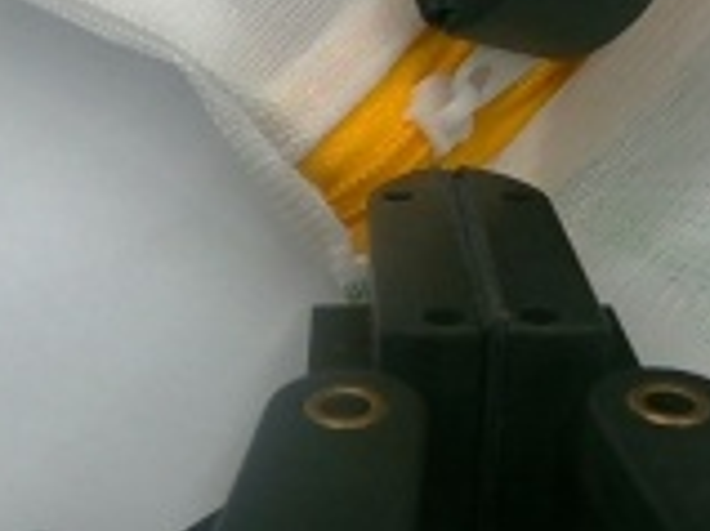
<question>Which lies at the greater depth: the surface at <413, 430> or the surface at <207, 136>? Use a full sentence.</question>
<answer>Given the surface at <413, 430> and the surface at <207, 136>, the farther one from the lens is the surface at <207, 136>.</answer>
<question>What is the true 3D distance from the surface at <676, 354> to the surface at <207, 136>, in cm? Roughly is fine. Reply in plain English.</question>
<answer>Straight-line distance, the surface at <676, 354> to the surface at <207, 136>: 6 centimeters.</answer>
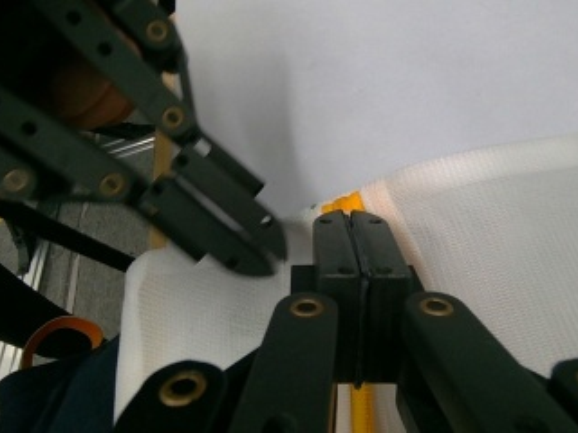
<question>Which lies at the greater depth: the surface at <159, 275> or the surface at <531, 338>? Use a full sentence.</question>
<answer>Given the surface at <159, 275> and the surface at <531, 338>, the farther one from the lens is the surface at <159, 275>.</answer>
<question>What is the true 3D distance from the surface at <522, 304> to the surface at <515, 58>, in cm? Roughly is fine. Reply in plain English.</question>
<answer>Straight-line distance, the surface at <522, 304> to the surface at <515, 58>: 10 centimeters.</answer>
